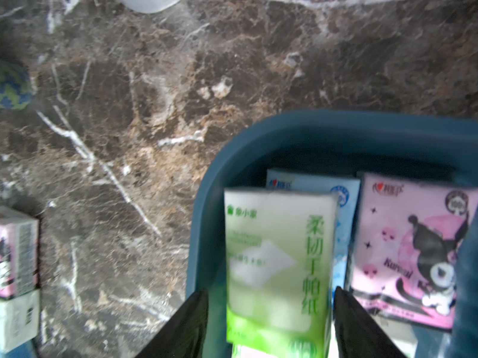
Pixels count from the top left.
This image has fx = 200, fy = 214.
If the gripper kept going straight, would its path pass the green-and-white pack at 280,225 more than 2 cm away?
1: No
2: Yes
Answer: 2: Yes
Should the robot move its gripper left or right to line up with the pink cartoon pack at 415,218?
1: right
2: left
Answer: 1: right
up or down in the image to move the gripper away from the pink cartoon pack at 415,218?
1: down
2: up
Answer: 1: down
